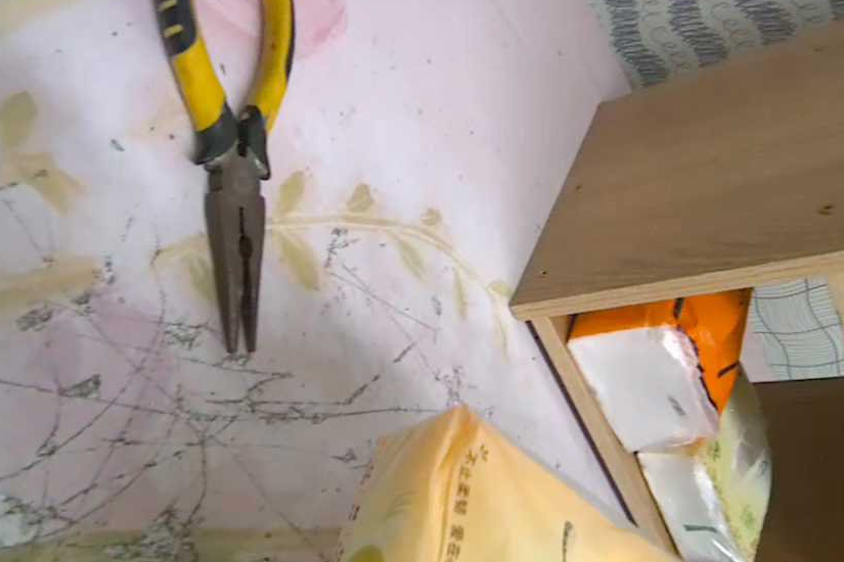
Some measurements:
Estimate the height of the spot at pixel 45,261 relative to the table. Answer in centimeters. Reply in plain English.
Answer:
Its height is 0.0 centimeters.
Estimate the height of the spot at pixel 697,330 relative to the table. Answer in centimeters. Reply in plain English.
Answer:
It's 9.2 centimeters up.
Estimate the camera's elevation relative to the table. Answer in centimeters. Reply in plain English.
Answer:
It's 21.3 centimeters up.
